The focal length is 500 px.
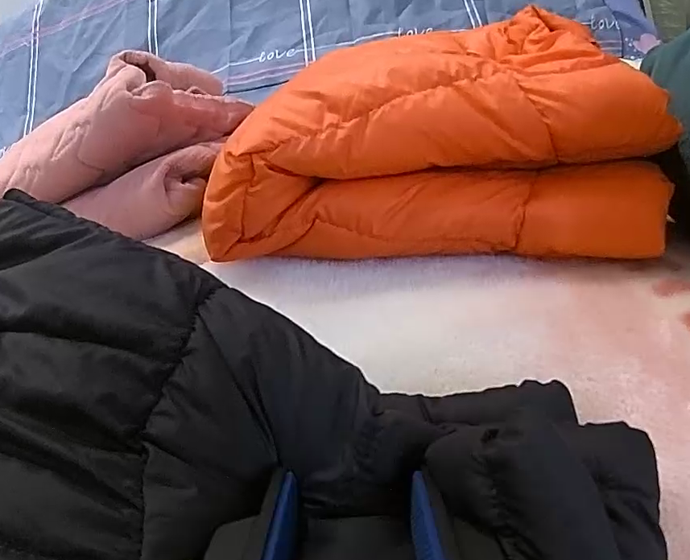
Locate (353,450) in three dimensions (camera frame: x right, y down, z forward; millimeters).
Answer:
(2, 41, 116)

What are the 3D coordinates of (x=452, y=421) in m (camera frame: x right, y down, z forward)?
(0.027, 0.035, 0.119)

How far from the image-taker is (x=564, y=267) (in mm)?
203

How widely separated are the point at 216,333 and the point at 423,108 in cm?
13.0

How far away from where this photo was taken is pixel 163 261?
152mm

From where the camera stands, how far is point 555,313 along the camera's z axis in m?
0.180

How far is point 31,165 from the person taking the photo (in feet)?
0.970

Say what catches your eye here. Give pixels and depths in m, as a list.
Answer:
- fluffy blanket (646, 354): 0.153 m

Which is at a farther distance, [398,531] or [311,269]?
[311,269]

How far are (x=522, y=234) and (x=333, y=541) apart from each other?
15.2cm

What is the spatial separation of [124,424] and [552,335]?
0.146 meters

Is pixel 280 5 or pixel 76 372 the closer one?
pixel 76 372

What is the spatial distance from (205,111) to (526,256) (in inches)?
10.11

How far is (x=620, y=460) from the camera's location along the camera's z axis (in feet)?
0.305

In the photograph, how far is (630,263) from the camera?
0.645 ft

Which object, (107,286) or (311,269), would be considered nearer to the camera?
(107,286)

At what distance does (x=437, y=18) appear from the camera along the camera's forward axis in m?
0.852

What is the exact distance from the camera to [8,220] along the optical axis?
0.531 feet
